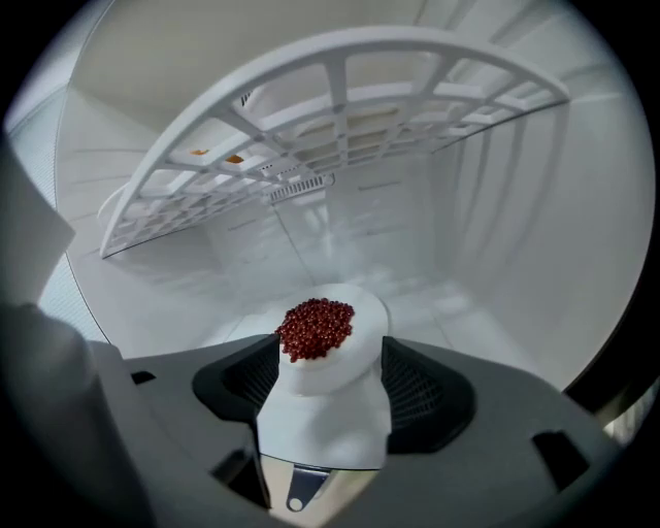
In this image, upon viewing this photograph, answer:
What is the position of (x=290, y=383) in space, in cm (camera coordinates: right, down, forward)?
(-3.4, 10.6, 11.6)

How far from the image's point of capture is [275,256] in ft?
0.773

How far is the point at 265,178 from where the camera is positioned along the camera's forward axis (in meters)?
0.125

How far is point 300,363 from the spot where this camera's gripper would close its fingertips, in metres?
0.055

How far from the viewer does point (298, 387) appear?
0.365 feet

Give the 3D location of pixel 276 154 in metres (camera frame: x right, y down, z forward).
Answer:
(-0.032, -0.066, 0.081)

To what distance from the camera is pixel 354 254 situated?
0.220 metres

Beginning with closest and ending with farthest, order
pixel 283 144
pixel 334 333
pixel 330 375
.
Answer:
1. pixel 283 144
2. pixel 330 375
3. pixel 334 333

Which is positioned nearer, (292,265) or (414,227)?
(414,227)

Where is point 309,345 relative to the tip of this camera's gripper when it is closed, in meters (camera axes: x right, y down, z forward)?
(-0.012, 0.029, 0.037)

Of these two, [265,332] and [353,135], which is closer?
[353,135]

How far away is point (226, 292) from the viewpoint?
0.829 ft

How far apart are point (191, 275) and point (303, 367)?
210mm

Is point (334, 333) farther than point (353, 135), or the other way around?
point (334, 333)

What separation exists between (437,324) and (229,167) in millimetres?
212

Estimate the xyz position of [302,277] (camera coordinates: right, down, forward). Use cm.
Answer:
(-4.2, 2.3, 24.3)

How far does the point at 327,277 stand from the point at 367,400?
169 millimetres

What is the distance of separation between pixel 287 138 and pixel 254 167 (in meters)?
0.036

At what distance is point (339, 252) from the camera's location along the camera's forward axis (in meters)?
0.222

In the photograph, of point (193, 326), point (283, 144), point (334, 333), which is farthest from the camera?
point (193, 326)

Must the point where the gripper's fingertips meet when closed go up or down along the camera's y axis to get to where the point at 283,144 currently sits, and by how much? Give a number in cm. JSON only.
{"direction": "up", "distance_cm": 11.8}

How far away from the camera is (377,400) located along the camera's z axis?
0.088 metres

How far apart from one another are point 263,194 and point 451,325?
0.266 m

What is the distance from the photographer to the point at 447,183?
13.4 centimetres

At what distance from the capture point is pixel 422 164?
0.158m

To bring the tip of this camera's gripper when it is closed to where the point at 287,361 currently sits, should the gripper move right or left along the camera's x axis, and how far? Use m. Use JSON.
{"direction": "left", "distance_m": 0.035}

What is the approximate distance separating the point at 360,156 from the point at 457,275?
0.171 metres
